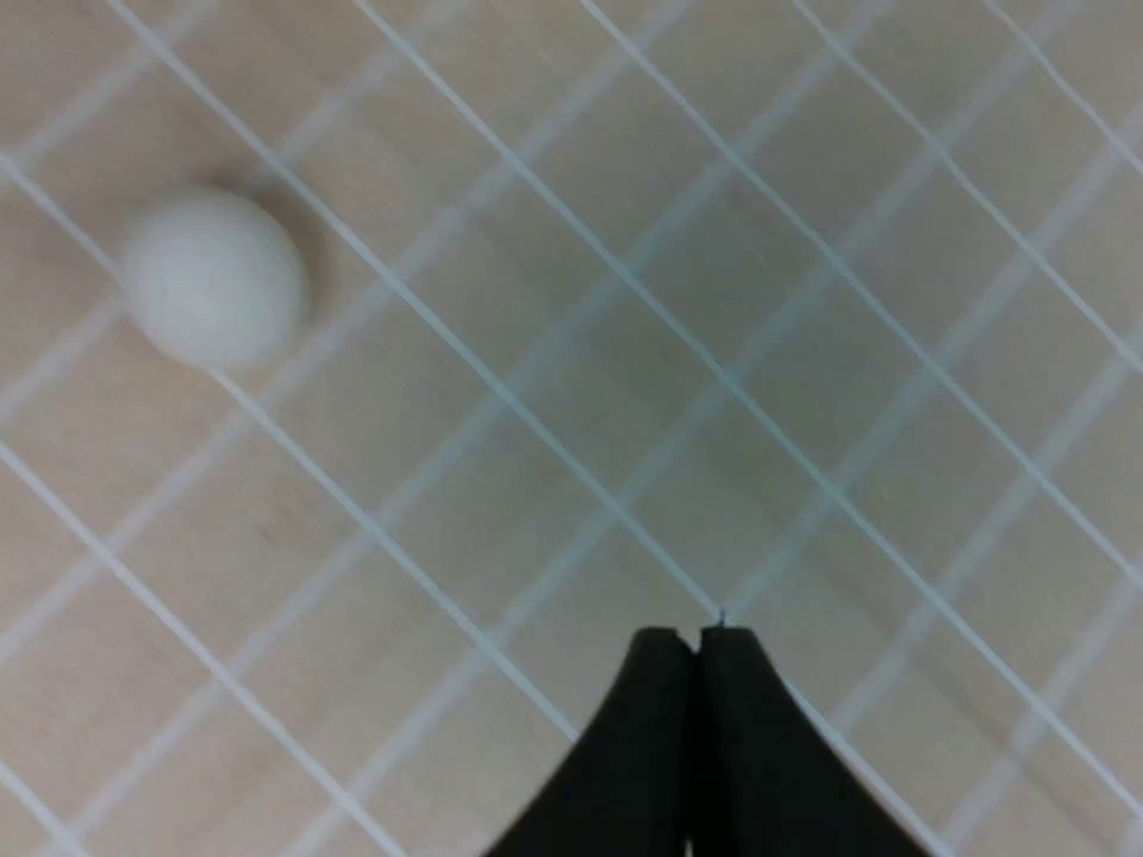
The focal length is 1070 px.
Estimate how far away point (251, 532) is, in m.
0.265
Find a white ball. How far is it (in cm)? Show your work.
Position in the image: (214, 271)
Edges: (214, 189), (214, 368)
Span in the image = 368 - 189 = 179 px
Physical span: about 4.2 cm
Distance = focal length * physical span / span in the image = 1070 * 4.2 / 179 = 25.1 cm
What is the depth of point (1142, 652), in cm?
31.1
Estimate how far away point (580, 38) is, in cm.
30.3
